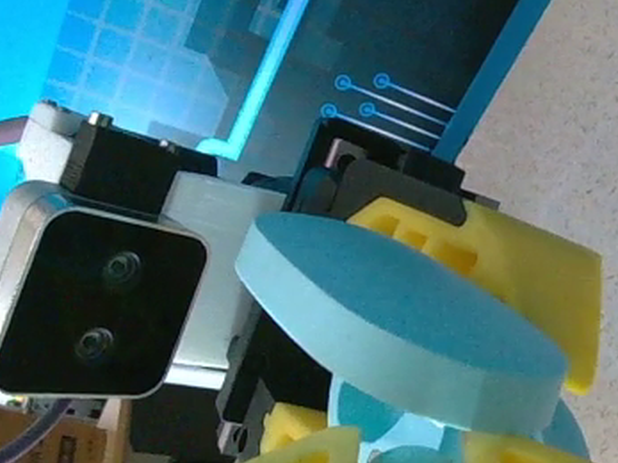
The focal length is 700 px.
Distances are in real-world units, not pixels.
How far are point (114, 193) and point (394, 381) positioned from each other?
0.101 meters

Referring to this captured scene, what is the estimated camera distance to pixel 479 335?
89 millimetres

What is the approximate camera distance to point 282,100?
758 millimetres

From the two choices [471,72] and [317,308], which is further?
[471,72]

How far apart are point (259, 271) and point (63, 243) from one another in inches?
2.49

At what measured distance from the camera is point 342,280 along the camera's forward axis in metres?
0.095

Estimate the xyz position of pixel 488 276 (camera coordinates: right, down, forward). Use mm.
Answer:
(33, 8, 127)

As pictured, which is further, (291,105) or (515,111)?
(291,105)

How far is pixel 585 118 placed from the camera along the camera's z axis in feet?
1.813

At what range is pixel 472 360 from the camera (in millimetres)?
81

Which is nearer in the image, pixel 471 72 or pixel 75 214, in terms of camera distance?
pixel 75 214

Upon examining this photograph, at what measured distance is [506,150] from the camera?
0.650m

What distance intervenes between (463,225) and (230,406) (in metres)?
0.084

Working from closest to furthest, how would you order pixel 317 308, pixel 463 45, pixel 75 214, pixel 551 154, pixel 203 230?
1. pixel 317 308
2. pixel 75 214
3. pixel 203 230
4. pixel 551 154
5. pixel 463 45

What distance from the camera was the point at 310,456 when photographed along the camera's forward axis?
8.3 cm

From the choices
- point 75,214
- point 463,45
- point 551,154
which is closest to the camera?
point 75,214

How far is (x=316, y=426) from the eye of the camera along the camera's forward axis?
0.157 meters

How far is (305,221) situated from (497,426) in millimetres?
47

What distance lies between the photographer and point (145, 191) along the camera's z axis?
16.8cm

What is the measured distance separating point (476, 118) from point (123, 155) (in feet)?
2.021

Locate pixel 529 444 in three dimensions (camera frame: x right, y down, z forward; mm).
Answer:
(26, 25, 80)

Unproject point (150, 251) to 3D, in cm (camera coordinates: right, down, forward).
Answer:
(-3.4, 0.4, 16.0)

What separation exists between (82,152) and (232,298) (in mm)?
57
